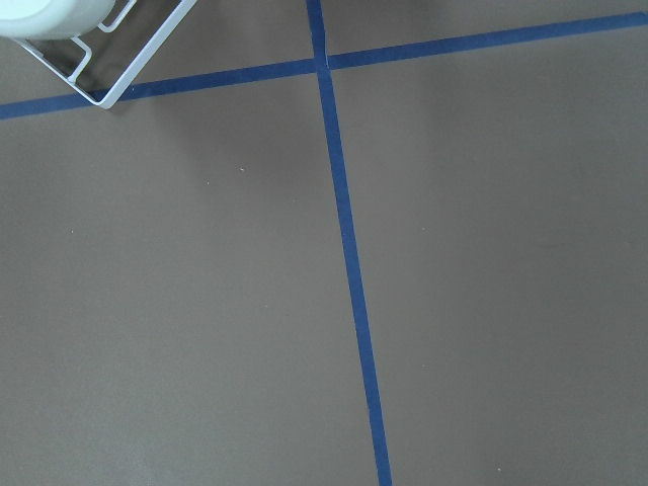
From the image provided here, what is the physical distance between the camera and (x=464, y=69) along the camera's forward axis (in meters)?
0.332

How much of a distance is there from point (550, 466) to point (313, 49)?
0.359 metres

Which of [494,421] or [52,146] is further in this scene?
[494,421]

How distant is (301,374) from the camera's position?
0.348 m

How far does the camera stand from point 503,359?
35.4 centimetres

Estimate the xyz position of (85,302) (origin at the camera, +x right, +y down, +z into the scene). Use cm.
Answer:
(-17.0, 4.0, 33.6)

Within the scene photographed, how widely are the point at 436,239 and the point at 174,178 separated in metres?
0.192

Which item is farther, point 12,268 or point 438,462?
point 438,462

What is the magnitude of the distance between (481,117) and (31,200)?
0.322 metres

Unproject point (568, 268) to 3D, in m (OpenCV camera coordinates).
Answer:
(0.181, 0.017, 0.349)

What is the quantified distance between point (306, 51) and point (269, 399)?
251 millimetres

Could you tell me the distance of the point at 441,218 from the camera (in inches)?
13.45

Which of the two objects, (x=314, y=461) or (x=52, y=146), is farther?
(x=314, y=461)

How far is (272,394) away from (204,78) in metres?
0.231

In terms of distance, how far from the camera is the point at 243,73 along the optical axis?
12.80 inches

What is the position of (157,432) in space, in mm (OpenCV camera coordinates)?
(-123, 138, 347)

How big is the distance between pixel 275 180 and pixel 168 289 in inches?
4.30

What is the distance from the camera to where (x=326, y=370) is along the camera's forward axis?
34.8 cm

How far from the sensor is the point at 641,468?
14.44 inches

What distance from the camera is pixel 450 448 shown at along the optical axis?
35.8cm

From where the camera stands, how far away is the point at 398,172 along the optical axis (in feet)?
1.106
